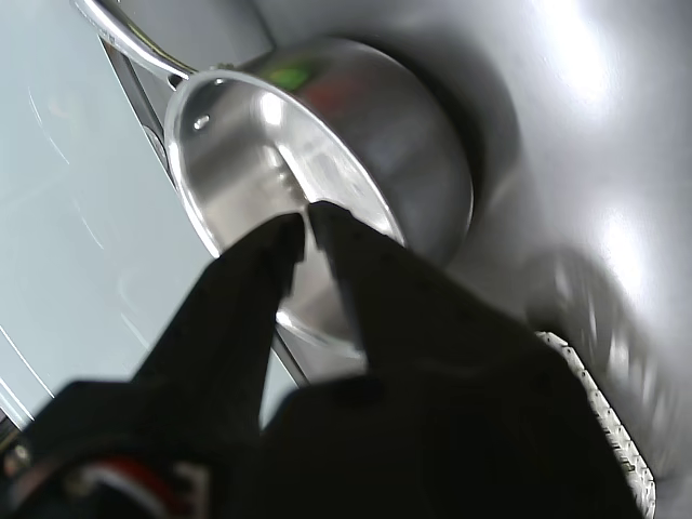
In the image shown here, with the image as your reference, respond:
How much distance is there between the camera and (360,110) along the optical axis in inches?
8.54

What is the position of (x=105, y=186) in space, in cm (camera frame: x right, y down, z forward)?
(-27.1, -9.0, 49.2)

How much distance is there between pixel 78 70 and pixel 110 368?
36.6cm

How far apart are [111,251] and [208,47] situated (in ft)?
0.890

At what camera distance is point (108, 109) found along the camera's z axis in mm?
479

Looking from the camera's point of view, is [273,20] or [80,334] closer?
[273,20]

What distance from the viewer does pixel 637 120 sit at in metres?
0.188

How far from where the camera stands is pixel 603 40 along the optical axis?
17.4 centimetres

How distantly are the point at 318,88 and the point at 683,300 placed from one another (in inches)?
9.95

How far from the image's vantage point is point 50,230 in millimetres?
455

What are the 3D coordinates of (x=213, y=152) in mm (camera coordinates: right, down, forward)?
(-94, -85, 347)

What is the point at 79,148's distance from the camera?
46.5cm

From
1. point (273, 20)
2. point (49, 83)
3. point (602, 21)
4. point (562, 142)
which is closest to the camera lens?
point (602, 21)

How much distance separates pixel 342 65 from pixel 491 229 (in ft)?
0.492

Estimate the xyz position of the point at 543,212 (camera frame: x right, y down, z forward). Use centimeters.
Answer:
(13.0, -3.1, 26.7)

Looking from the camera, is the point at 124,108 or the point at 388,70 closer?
the point at 388,70

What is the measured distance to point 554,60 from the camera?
0.660ft

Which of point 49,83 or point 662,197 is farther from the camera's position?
point 49,83

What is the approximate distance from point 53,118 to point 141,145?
0.123m

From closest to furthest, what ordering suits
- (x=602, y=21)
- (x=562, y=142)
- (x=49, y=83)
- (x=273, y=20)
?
(x=602, y=21) → (x=562, y=142) → (x=273, y=20) → (x=49, y=83)

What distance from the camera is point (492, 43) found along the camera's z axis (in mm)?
219

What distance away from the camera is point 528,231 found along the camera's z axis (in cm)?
28.4

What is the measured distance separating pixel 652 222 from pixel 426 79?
6.39 inches
